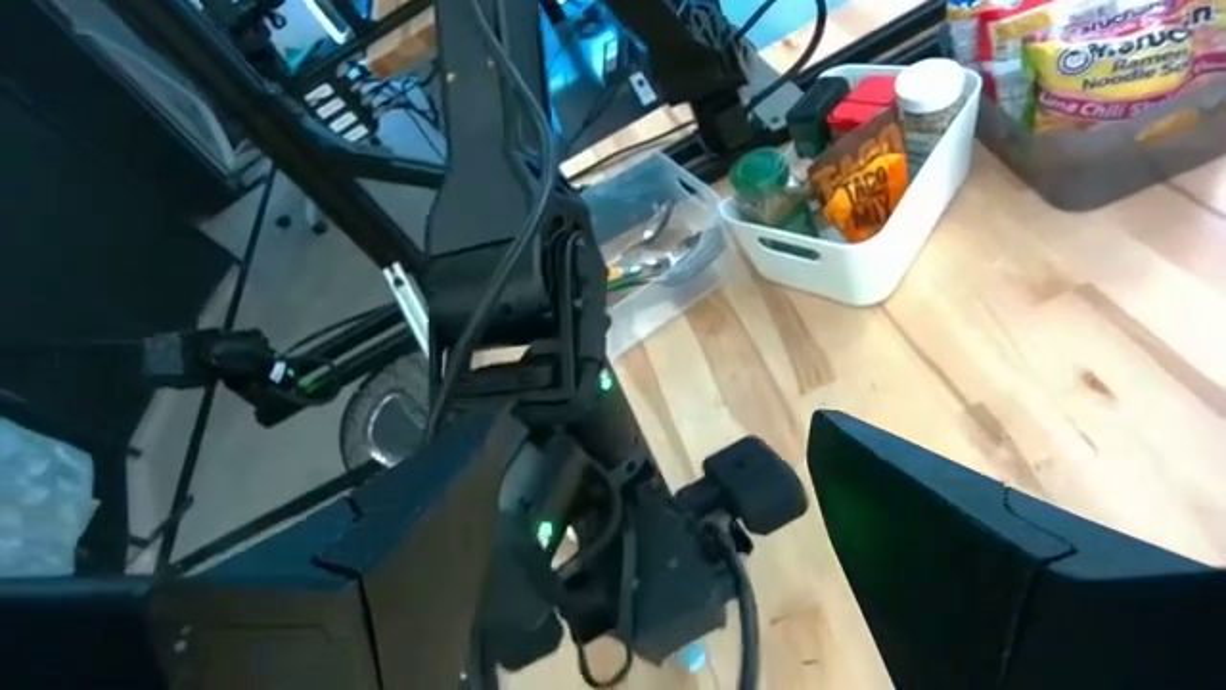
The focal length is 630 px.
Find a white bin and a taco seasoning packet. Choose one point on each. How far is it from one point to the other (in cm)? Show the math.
White bin: at (853, 275), depth ≈ 46.4 cm
Taco seasoning packet: at (857, 171), depth ≈ 45.4 cm
Gap in the image plane ≈ 7.5 cm
Depth gap = 46.4 − 45.4 = 1.0 cm
Total distance = √(gap in the image plane² + depth gap²) = √(7.5² + 1.0²) = 7.6 cm
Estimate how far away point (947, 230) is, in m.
0.50
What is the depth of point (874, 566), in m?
0.09
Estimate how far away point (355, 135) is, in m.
1.65
